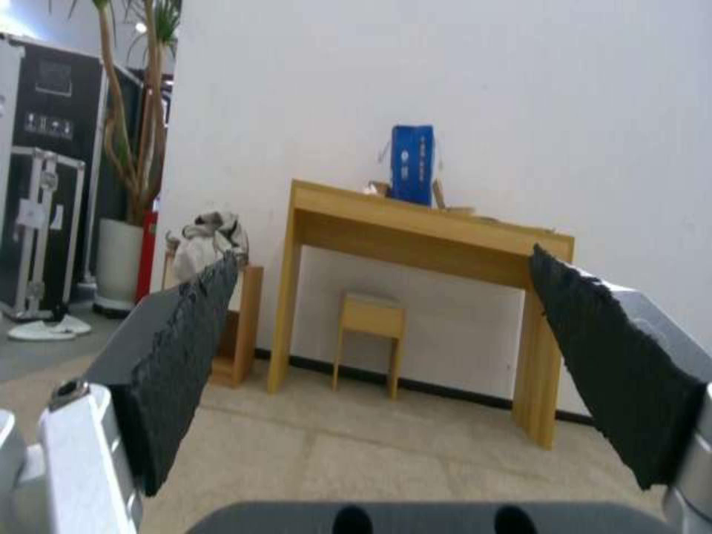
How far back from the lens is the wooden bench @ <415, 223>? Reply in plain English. Somewhere near 1.79 m.
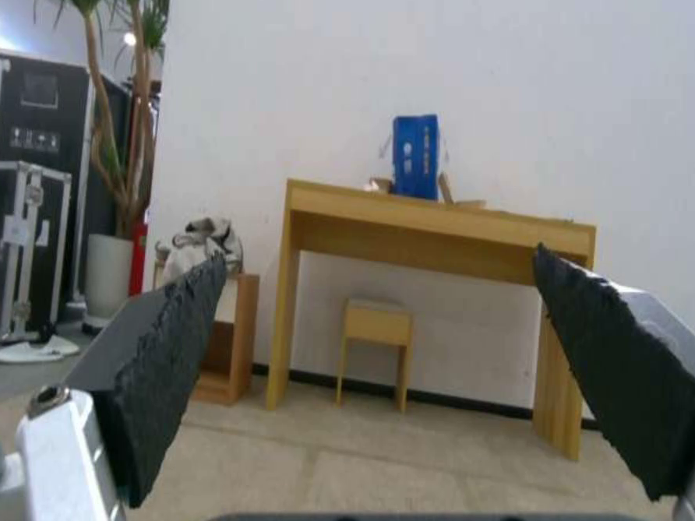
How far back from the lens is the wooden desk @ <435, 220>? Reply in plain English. Somewhere near 1.74 m.
